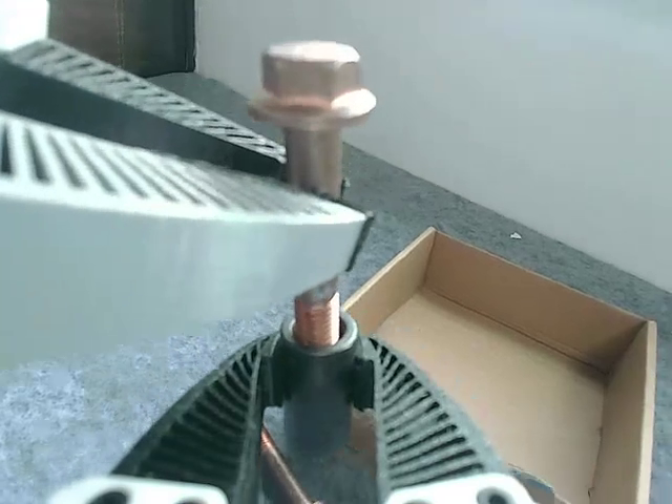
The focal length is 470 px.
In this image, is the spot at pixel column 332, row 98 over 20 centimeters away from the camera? no
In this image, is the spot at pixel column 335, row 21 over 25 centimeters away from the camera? yes
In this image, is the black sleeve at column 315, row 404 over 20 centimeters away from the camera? no
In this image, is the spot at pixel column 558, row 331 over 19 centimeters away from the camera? yes
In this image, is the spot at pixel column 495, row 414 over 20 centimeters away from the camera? yes
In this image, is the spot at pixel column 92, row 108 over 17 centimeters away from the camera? no
